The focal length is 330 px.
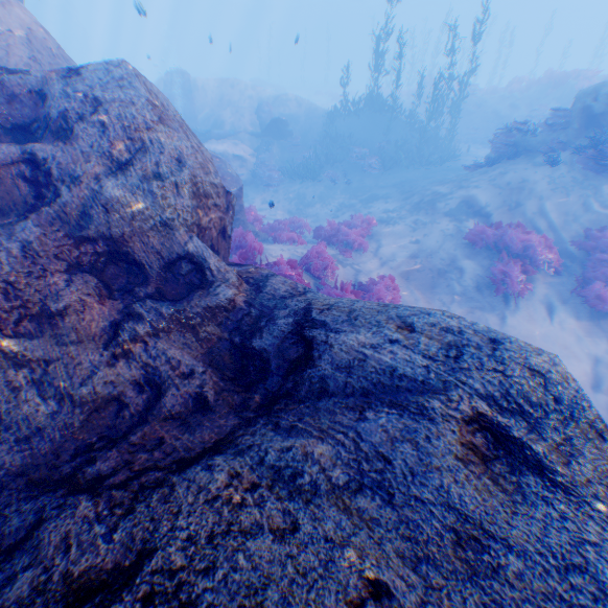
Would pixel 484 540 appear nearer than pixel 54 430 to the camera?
Yes

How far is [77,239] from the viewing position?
4.12 metres

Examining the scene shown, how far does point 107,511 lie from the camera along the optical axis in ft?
7.64

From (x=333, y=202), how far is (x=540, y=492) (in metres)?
16.7

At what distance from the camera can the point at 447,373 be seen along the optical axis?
2.96 m

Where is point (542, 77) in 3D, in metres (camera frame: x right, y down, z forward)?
(16.65, -15.81, 22.91)

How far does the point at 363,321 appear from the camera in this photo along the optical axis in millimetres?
3581

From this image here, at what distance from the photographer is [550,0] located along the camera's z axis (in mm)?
59326

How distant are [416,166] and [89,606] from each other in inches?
853

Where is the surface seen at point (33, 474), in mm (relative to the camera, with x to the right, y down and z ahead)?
(-2253, 1419, 2821)

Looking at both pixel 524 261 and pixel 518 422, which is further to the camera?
pixel 524 261

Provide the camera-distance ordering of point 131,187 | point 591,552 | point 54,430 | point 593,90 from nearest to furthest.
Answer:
point 591,552, point 54,430, point 131,187, point 593,90

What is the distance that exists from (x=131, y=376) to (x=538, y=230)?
12.5 m

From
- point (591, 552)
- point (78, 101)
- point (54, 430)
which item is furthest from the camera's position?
point (78, 101)

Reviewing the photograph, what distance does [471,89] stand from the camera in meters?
25.3

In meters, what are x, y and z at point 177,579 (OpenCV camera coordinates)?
(-0.70, 1.51, 1.89)

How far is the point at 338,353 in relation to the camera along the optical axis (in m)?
3.34

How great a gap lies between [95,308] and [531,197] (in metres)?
13.4

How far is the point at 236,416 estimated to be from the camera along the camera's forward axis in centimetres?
339

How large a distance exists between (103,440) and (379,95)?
23089 mm

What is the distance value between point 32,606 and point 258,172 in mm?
20430

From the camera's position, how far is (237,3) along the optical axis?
253 ft
